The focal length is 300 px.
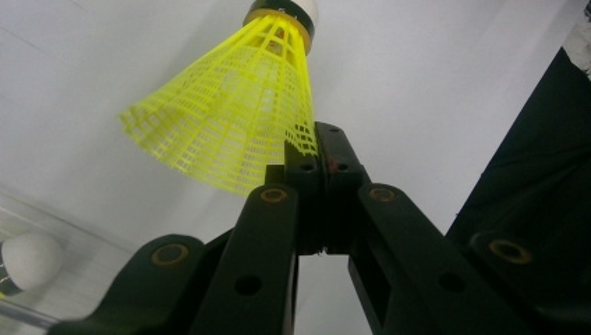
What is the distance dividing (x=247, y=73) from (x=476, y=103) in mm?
195

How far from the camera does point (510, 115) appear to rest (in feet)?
0.77

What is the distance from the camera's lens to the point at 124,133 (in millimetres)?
170

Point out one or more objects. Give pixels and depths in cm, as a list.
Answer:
- white rounded cork [28, 260]: 14.2 cm

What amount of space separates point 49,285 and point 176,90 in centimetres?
15.0

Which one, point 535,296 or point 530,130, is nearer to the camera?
point 535,296

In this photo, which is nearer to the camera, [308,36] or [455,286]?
[455,286]

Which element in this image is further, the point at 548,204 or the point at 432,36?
the point at 548,204

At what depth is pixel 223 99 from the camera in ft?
0.35

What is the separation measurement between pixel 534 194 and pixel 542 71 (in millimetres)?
122

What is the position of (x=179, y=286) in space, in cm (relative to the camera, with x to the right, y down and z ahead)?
(-2.1, 2.1, 5.3)

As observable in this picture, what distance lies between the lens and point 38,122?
16.0 centimetres

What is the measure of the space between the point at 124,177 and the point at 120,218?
0.079ft

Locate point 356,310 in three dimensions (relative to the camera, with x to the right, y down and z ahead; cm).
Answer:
(4.4, 10.4, 22.1)

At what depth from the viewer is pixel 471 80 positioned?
22.2 centimetres

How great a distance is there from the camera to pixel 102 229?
6.84 inches

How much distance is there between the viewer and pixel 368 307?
0.08 metres

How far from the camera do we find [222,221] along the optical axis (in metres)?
0.19
